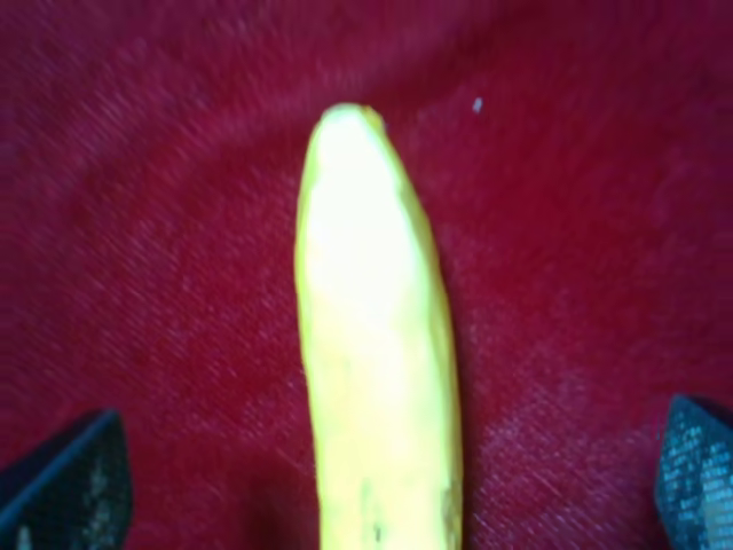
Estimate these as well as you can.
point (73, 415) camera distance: 7 inches
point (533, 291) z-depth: 7 inches
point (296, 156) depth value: 7 inches
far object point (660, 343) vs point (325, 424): point (660, 343)
